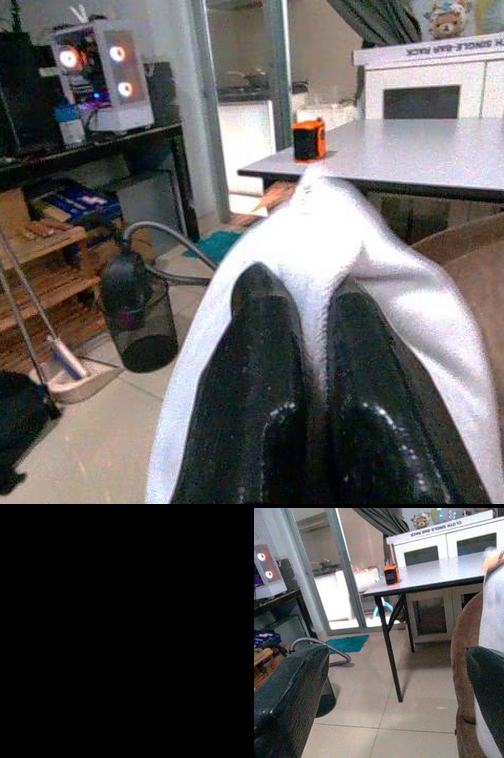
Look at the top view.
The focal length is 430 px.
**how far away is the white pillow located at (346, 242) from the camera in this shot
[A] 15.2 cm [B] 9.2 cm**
B

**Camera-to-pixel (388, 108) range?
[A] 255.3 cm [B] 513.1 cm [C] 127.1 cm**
C

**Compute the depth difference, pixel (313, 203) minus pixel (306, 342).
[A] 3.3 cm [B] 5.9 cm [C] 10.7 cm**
A

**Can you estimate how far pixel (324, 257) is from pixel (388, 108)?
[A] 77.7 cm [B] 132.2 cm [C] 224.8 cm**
B

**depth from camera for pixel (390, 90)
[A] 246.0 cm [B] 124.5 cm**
B

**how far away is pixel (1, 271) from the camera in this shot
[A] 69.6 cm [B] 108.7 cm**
B

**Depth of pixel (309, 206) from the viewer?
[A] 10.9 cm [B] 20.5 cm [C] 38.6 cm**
A

